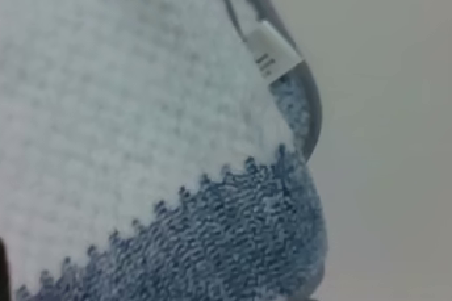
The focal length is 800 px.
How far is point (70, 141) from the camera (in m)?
0.25
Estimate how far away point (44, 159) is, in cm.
24.6
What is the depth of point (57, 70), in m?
0.24
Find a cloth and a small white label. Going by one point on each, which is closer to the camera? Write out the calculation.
Cloth: at (50, 90), depth ≈ 24.3 cm
Small white label: at (275, 57), depth ≈ 29.4 cm
Compare the depths: 24.3 < 29.4
Closer to the camera: cloth
